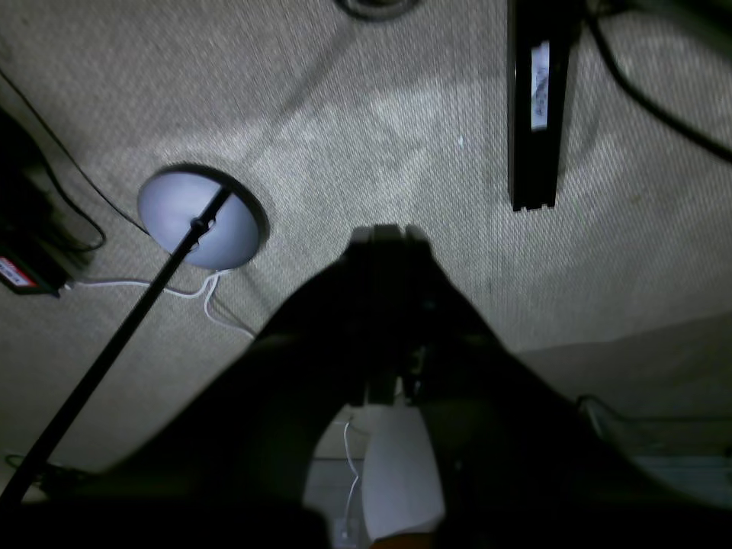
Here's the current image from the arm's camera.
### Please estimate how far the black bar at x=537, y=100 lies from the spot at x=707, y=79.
Approximately 25.5 cm.

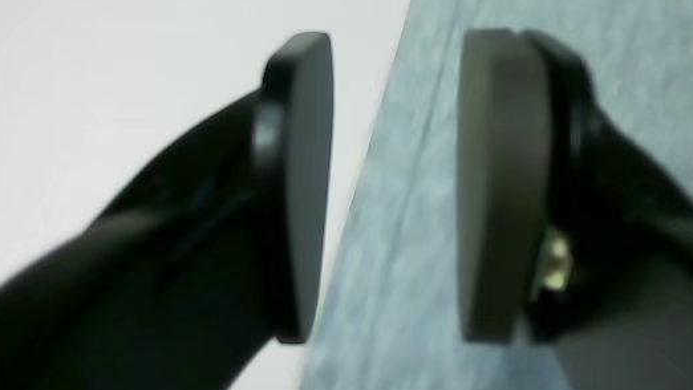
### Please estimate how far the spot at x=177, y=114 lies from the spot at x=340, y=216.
Approximately 7.3 cm.

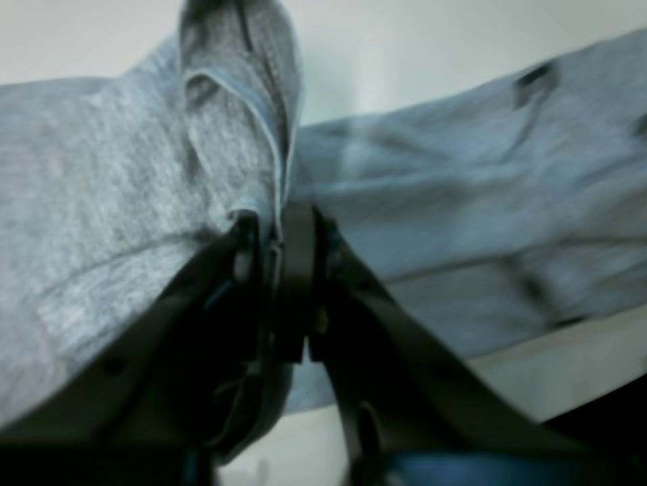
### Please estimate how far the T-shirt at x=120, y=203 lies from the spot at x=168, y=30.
Approximately 10.3 cm.

